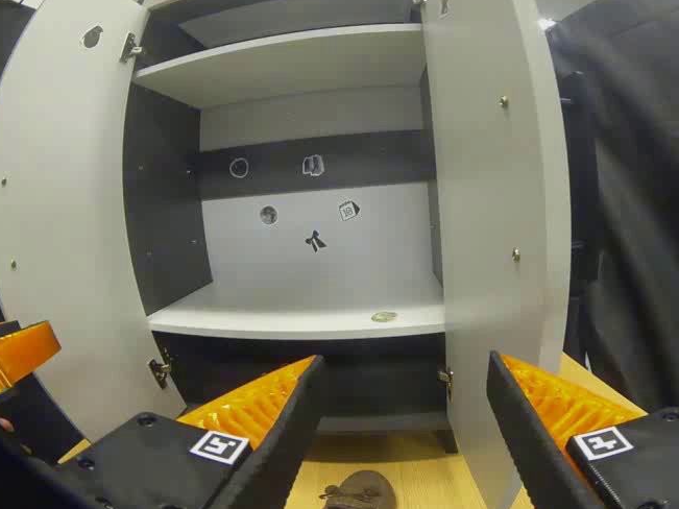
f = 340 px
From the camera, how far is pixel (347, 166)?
That's 66.1 centimeters.

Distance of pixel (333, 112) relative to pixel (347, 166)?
My estimate is 13.8 centimeters.

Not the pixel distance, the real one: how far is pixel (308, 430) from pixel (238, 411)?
3.2 centimeters

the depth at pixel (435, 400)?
It's roughly 47.9 centimeters from the lens.

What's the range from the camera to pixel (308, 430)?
I'd estimate 11.9 centimeters.

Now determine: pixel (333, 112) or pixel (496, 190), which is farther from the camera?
Pixel (333, 112).

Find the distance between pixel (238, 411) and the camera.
It's 10.4 centimeters away.

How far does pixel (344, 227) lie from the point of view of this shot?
Maybe 68.7 centimeters.

